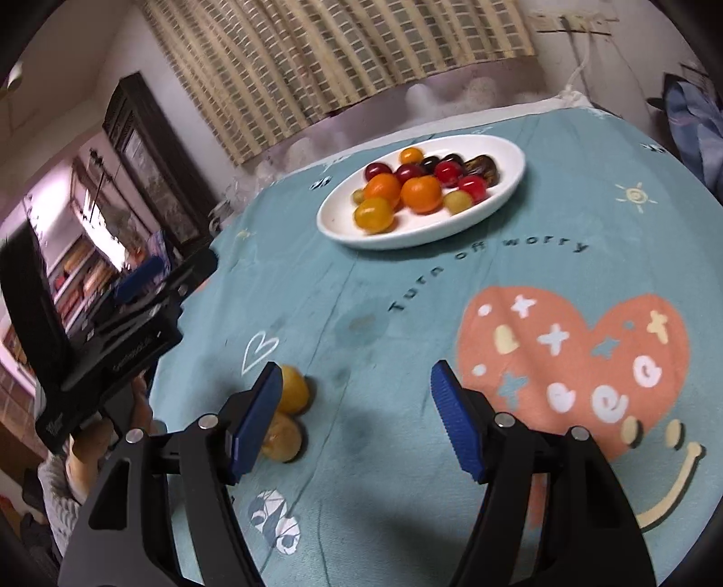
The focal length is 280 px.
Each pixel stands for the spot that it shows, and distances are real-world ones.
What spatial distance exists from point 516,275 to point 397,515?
0.558 feet

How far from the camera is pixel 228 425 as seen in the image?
0.072m

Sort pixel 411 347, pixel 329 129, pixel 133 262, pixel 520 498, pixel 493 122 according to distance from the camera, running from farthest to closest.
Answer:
pixel 133 262 → pixel 329 129 → pixel 493 122 → pixel 411 347 → pixel 520 498

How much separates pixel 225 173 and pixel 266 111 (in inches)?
21.42

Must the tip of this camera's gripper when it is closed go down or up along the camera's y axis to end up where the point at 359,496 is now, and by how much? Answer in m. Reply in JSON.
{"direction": "down", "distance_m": 0.073}

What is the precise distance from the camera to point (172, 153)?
3.989 ft

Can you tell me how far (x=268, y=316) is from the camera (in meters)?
0.290

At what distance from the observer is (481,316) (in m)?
0.163

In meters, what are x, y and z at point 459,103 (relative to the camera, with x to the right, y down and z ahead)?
(0.385, -0.730, 0.818)

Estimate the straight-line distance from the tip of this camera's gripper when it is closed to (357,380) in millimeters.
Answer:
56

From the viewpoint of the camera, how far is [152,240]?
1.671 metres

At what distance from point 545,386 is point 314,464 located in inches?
5.51

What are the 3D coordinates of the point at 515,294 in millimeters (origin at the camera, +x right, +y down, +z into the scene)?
(104, 0, 162)

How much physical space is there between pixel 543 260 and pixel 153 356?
246 millimetres

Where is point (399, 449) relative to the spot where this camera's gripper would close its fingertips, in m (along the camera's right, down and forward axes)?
(0.022, 0.048, 0.004)

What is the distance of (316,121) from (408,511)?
1.150 meters

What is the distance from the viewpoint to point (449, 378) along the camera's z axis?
99 millimetres

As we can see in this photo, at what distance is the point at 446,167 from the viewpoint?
11.13 inches

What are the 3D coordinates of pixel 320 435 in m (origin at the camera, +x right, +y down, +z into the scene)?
(-0.025, 0.091, 0.161)

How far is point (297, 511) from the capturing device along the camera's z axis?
12.5cm

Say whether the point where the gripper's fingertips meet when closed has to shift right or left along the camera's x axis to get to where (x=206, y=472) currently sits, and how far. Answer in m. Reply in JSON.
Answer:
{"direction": "left", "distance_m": 0.039}

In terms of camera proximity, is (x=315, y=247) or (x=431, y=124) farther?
(x=431, y=124)

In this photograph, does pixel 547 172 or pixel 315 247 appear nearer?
pixel 547 172

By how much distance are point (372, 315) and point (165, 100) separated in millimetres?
1861

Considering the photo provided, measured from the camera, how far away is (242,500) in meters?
0.140

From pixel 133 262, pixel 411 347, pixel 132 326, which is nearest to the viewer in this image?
pixel 132 326

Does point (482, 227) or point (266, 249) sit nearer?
point (482, 227)
